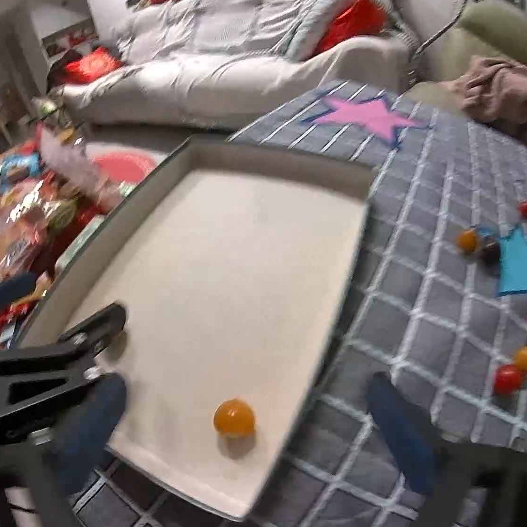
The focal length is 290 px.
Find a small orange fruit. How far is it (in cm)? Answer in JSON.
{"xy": [233, 417], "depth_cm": 14.5}
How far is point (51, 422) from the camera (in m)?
0.086
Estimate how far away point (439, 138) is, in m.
0.320
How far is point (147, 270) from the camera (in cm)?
23.7
